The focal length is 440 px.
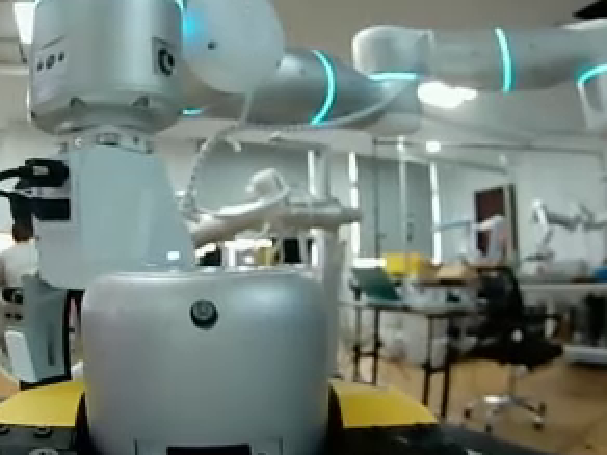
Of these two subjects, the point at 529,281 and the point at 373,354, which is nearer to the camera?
the point at 373,354

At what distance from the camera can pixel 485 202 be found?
5.33 metres

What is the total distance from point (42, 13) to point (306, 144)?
5021 mm

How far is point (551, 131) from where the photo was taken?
4.46 meters

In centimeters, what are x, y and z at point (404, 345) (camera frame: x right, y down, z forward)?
(92.5, 105.3, 378.8)

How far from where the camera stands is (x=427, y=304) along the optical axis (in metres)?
2.19

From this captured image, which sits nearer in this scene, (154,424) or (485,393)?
(154,424)

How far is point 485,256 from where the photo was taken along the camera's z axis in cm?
523.4

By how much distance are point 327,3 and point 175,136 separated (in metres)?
2.68

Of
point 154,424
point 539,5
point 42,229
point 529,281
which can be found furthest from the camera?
point 529,281

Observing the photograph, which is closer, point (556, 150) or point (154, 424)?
point (154, 424)

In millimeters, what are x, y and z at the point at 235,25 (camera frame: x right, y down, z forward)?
(-46, -150, 301)

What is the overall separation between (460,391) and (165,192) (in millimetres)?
3172

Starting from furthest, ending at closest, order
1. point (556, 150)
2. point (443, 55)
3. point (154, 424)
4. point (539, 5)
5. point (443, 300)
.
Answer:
point (556, 150) → point (539, 5) → point (443, 300) → point (443, 55) → point (154, 424)

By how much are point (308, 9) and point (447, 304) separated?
2109mm

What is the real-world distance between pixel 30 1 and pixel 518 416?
4.06m

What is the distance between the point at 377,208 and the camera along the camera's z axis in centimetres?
510.8

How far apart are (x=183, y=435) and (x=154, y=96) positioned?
192 mm

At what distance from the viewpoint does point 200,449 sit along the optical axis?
70mm

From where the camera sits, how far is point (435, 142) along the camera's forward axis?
526.5 cm

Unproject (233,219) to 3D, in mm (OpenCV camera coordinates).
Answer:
(-241, -28, 1520)

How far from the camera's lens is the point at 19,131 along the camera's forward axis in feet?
12.63

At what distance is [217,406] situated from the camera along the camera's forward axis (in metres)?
0.07
